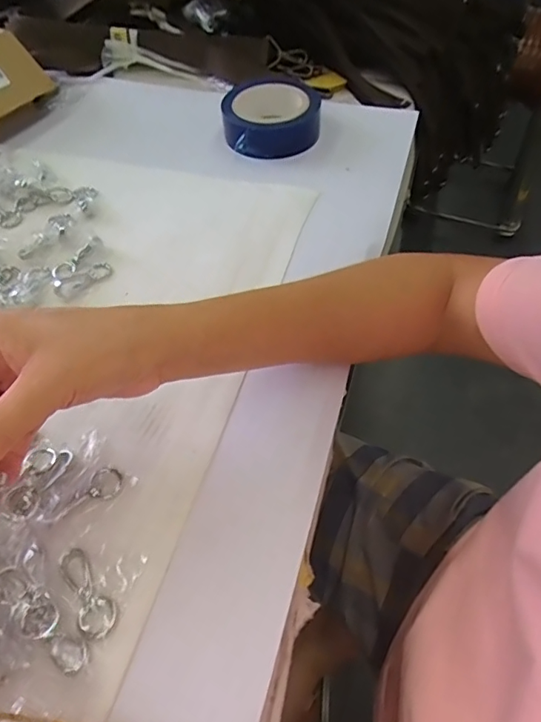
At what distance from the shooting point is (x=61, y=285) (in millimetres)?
451

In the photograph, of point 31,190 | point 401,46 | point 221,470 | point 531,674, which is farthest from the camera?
point 401,46

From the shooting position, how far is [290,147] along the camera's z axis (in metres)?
0.594

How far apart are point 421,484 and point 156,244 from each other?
0.379m

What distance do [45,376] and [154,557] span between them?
135 millimetres

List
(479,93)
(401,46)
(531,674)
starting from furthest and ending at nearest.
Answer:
(479,93) > (401,46) > (531,674)

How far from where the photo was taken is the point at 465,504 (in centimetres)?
52.2

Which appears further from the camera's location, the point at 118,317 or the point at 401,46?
the point at 401,46

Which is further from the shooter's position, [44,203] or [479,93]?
[479,93]

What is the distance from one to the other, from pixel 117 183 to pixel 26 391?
372 millimetres

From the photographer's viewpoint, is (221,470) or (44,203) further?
(44,203)

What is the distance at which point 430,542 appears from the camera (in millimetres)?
499

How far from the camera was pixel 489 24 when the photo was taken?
2.263ft

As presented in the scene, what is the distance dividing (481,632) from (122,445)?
10.51 inches

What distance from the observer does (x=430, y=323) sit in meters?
0.365

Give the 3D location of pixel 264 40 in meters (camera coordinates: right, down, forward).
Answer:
(-0.008, -0.444, 0.685)

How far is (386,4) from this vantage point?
27.02 inches

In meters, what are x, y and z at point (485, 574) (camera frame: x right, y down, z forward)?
(0.139, 0.138, 0.319)

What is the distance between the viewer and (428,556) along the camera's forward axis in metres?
0.491

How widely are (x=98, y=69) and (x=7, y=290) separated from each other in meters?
0.451

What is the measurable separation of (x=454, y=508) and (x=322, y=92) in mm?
552

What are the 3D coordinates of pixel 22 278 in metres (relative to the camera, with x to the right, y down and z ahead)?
(-0.233, -0.078, 0.465)

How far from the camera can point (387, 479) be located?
55.8 centimetres
